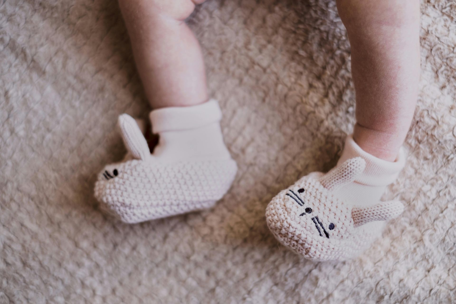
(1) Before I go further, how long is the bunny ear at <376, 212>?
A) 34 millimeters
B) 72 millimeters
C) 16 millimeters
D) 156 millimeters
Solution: A
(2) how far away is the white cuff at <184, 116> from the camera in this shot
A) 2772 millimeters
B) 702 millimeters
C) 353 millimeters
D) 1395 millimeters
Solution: C
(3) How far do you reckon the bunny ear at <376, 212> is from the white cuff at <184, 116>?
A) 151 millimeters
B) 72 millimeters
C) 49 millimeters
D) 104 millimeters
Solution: A
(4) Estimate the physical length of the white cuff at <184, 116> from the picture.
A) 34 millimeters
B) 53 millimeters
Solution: B
